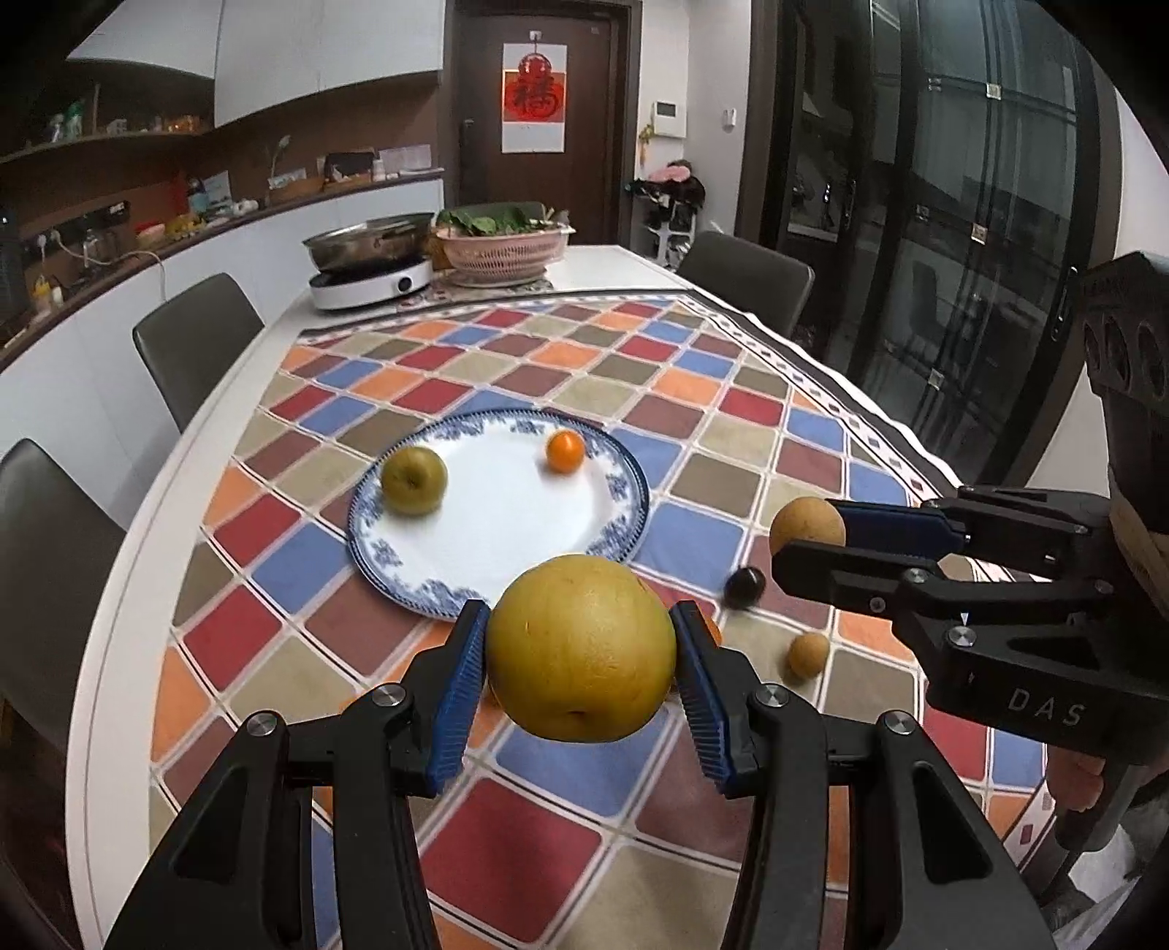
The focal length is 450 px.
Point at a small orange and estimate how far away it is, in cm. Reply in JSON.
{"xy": [566, 451], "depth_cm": 34.0}
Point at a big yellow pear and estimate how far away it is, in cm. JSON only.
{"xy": [580, 646], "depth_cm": 9.2}
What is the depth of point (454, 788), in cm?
17.8
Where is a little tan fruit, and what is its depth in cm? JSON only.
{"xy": [807, 655], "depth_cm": 21.5}
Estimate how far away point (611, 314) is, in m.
0.655
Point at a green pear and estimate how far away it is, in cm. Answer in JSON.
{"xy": [414, 479], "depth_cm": 29.2}
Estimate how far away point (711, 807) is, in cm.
17.2
